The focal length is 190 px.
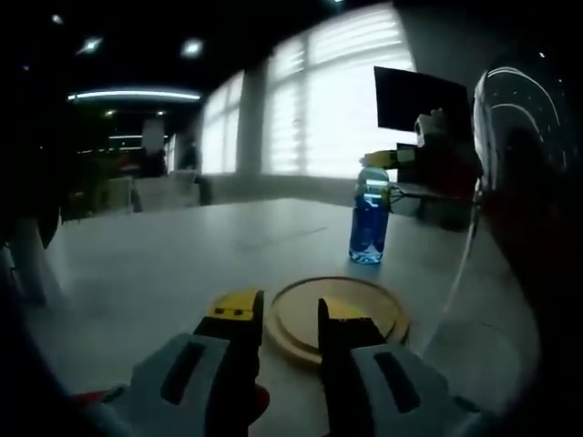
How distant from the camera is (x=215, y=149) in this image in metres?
3.190

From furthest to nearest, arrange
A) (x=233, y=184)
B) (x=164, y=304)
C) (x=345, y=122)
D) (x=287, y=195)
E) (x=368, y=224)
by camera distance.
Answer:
(x=233, y=184) → (x=287, y=195) → (x=345, y=122) → (x=368, y=224) → (x=164, y=304)

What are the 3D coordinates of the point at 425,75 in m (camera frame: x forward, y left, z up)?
(0.706, -0.749, 0.791)

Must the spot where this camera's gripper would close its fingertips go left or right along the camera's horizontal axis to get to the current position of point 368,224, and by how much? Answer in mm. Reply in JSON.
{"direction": "right", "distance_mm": 133}

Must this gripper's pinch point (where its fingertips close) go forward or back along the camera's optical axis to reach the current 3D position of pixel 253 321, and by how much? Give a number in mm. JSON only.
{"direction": "back", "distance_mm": 43}

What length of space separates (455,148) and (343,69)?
167.2cm

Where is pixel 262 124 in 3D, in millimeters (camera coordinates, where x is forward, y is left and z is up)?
(2222, 421, 1100)

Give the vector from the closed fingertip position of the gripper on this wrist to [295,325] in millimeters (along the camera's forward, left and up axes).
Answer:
(50, -2, -67)

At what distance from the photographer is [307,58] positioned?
1618 mm

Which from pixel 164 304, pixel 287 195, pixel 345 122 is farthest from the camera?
pixel 287 195

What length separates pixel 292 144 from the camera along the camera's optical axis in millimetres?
1934

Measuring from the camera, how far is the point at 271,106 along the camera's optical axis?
207.4 centimetres

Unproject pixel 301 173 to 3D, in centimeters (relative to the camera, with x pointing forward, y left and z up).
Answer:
(190.7, -5.6, 38.5)

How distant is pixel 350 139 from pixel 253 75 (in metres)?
1.927

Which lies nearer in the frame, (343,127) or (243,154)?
(343,127)

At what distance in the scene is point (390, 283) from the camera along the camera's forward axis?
28.0 centimetres

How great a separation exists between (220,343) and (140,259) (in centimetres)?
38.7

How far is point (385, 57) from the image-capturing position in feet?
3.573

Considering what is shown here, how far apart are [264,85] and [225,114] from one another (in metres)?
1.079

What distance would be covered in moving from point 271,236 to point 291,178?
1539 millimetres

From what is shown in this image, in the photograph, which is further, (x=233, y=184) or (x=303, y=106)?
(x=233, y=184)

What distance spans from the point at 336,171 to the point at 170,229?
139.5cm

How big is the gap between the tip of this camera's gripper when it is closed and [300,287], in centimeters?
14.0

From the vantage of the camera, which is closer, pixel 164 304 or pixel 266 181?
pixel 164 304

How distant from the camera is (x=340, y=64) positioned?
1.393 meters

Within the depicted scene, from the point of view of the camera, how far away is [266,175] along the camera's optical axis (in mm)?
2290

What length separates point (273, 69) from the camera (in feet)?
6.479
